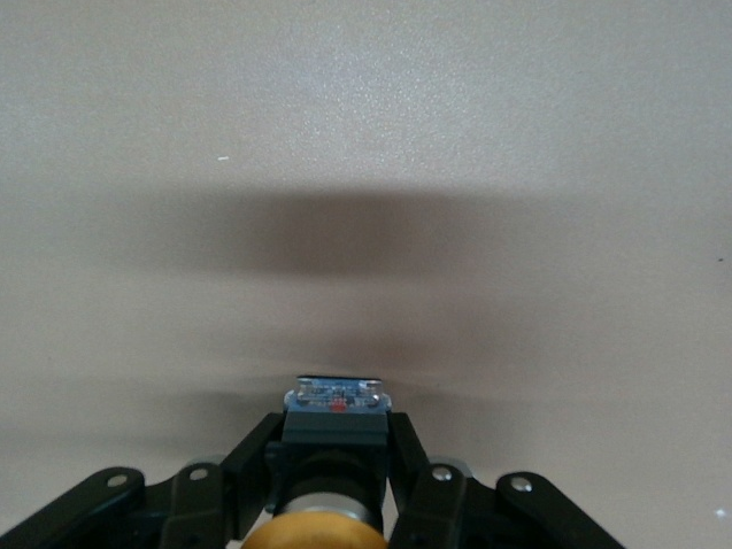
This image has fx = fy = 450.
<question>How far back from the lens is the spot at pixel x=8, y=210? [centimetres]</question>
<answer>About 15.8cm.</answer>
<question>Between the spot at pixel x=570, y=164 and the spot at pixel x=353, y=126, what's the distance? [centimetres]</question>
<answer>roughly 7.5cm</answer>
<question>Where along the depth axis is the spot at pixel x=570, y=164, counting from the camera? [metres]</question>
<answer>Close to 0.150m.</answer>
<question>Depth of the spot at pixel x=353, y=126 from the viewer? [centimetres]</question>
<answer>Roughly 14.9cm from the viewpoint.</answer>
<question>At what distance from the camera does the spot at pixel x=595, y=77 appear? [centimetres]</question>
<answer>The depth is 14.3cm.</answer>
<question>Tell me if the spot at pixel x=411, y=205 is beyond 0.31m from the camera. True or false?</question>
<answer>false</answer>
